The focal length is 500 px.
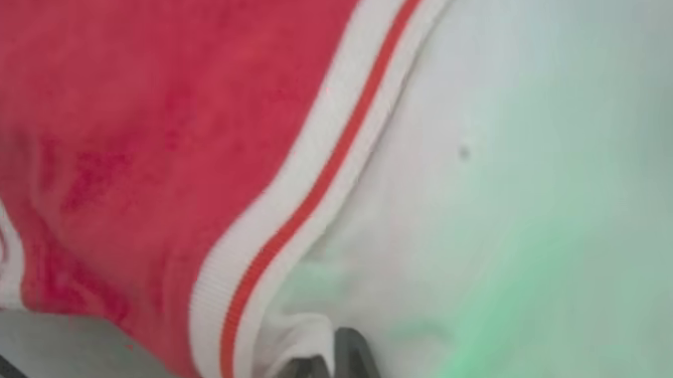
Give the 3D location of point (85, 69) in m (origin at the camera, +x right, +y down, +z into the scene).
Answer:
(-0.065, -0.031, 0.131)

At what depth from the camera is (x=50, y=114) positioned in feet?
0.427

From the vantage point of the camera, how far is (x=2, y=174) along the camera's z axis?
0.142m

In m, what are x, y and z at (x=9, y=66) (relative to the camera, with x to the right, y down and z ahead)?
(-0.088, -0.033, 0.136)

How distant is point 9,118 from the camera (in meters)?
0.134

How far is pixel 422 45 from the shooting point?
106mm

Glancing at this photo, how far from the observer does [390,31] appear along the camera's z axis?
0.343 ft

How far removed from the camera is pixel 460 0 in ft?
0.340

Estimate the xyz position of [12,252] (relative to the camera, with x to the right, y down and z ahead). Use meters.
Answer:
(-0.096, 0.019, 0.143)

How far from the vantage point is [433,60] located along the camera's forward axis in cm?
10.5

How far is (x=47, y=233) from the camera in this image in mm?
138

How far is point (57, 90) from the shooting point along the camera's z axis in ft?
0.430
